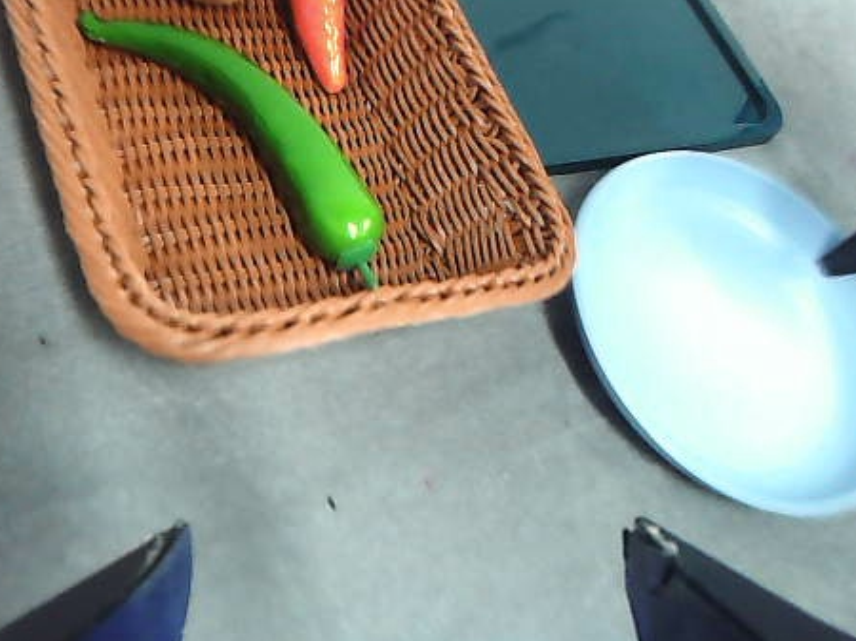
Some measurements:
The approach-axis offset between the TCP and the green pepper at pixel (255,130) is 27.1 cm.
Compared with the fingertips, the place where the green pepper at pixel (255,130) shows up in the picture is higher.
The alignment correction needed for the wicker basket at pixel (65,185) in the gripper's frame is 11.5 cm left and 3.0 cm up.
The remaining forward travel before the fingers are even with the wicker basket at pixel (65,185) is 18.4 cm.
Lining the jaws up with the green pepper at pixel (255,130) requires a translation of 6.7 cm left and 4.0 cm up.
